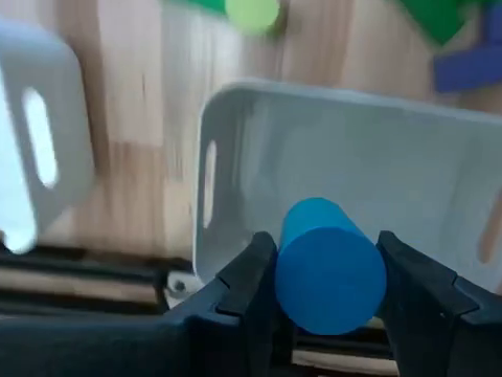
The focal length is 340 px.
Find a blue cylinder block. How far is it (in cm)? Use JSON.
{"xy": [327, 274], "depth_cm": 8.8}
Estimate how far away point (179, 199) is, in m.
0.29
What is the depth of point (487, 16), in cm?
22.2
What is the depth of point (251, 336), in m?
0.07
